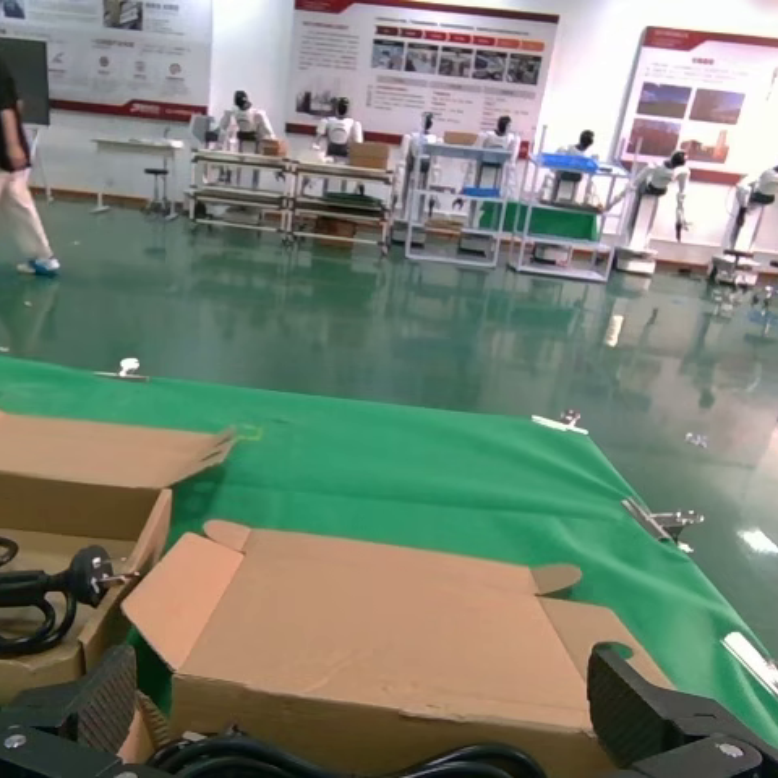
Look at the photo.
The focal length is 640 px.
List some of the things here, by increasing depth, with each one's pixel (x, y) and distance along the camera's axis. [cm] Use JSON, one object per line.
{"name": "open cardboard box", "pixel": [350, 657], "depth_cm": 37.2}
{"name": "metal clip", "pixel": [666, 525], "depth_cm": 65.6}
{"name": "white humanoid robot", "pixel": [644, 192], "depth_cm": 604.7}
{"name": "green tablecloth", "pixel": [545, 221], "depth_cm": 613.3}
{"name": "metal rack", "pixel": [378, 216], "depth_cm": 613.7}
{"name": "wall poster", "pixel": [396, 62], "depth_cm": 623.9}
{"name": "metal rack", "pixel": [524, 261], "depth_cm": 648.0}
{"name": "white table", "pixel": [166, 149], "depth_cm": 649.4}
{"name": "metal rack", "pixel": [266, 211], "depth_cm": 650.4}

